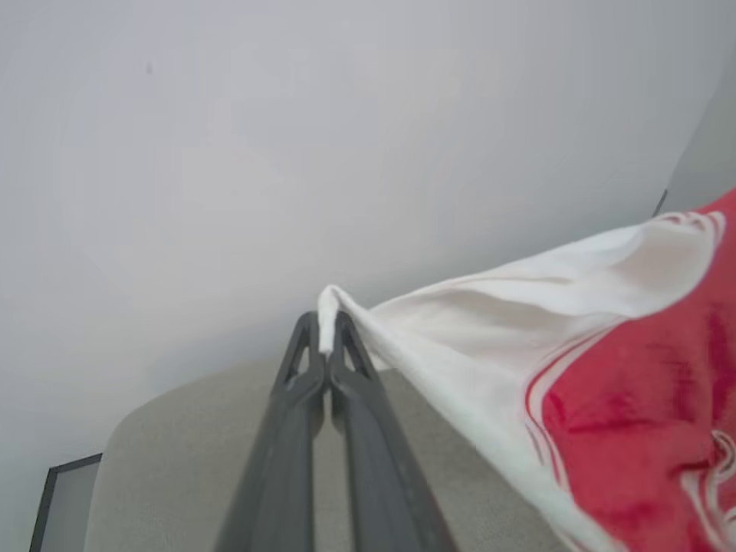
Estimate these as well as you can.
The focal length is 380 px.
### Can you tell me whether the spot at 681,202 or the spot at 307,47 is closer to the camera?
spot at 307,47

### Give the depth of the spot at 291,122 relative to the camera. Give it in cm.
40.6

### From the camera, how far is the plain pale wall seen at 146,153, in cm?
38.0

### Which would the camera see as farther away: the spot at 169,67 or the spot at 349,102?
spot at 349,102

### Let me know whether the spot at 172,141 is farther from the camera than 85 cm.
No

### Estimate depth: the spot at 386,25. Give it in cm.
37.5

